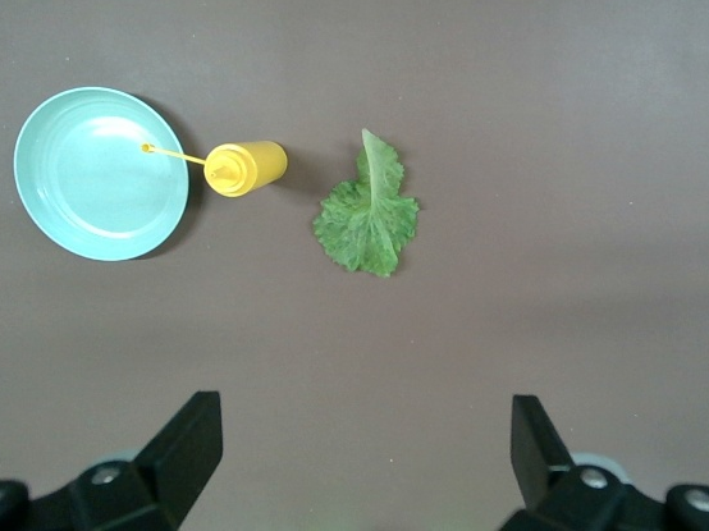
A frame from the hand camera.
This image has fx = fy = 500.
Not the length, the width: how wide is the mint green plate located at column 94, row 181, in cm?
Just about 19.8cm.
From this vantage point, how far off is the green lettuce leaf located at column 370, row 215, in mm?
Depth: 578mm.
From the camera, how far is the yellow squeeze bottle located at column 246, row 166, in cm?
Roughly 44.2cm.
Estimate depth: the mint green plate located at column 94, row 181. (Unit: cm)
Its depth is about 58.2cm.
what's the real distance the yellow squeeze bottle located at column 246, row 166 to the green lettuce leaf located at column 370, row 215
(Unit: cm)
Around 17.5cm.
